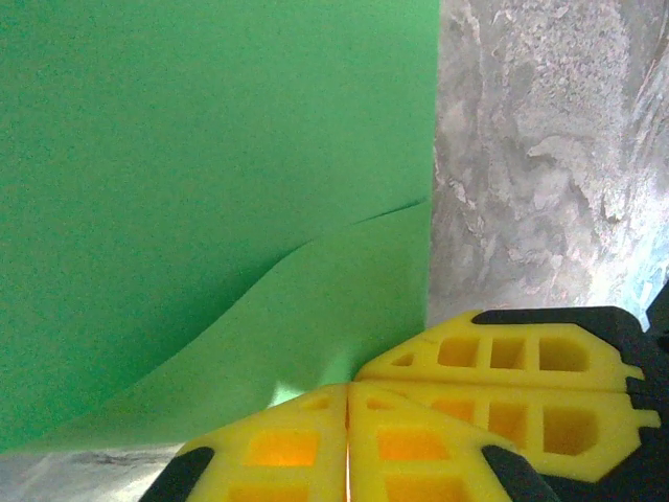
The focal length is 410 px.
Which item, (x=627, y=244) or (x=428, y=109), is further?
(x=627, y=244)

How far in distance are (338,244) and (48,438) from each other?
0.203 ft

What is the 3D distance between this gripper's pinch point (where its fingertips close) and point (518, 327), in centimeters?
4.9

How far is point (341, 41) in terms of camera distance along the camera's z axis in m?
0.075

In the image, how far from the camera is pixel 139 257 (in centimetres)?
6.5

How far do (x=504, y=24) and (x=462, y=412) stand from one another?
95 millimetres

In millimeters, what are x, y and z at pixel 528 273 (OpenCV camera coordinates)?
(76, 9, 164)

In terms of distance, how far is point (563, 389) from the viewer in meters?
0.088

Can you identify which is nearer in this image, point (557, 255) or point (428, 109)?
point (428, 109)

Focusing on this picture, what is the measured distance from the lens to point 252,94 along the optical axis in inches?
2.69

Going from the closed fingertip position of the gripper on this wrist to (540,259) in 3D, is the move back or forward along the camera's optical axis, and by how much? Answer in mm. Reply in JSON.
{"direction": "forward", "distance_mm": 75}

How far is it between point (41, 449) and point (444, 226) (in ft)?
0.332

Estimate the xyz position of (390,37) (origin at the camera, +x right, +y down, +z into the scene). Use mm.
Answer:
(10, -43, 82)

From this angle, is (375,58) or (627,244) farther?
(627,244)

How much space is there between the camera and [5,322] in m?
0.057

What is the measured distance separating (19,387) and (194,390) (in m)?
0.028

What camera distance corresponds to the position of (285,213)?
0.263 feet

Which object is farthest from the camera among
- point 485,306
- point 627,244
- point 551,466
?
point 627,244

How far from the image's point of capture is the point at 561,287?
0.194m

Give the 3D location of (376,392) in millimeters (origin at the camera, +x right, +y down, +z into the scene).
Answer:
(7, 28, 83)

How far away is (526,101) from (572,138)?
0.128ft

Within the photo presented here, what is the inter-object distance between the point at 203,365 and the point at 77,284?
2.7 cm

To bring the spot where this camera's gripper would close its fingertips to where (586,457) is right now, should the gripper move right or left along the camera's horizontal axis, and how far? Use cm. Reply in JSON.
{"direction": "right", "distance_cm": 4.5}

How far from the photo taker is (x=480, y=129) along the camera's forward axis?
11.1 centimetres

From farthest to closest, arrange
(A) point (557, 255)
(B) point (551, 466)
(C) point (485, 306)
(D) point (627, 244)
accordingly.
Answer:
1. (D) point (627, 244)
2. (A) point (557, 255)
3. (C) point (485, 306)
4. (B) point (551, 466)

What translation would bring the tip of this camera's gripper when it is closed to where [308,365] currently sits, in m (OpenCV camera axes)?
(-0.008, -0.008, 0.003)

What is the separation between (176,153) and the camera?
6.4cm
